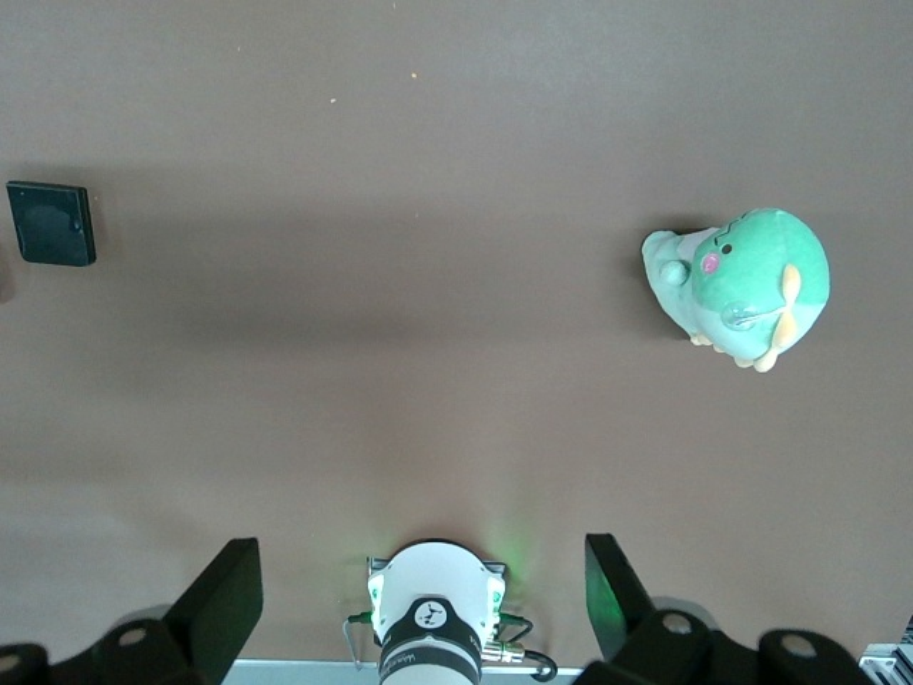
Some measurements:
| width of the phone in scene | 8 cm |
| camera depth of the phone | 57 cm |
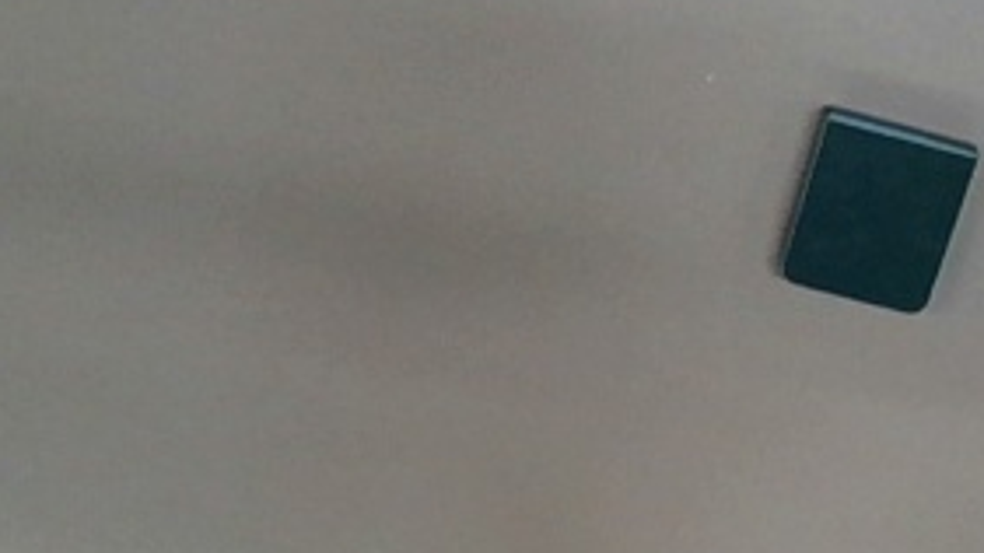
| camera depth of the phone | 63 cm |
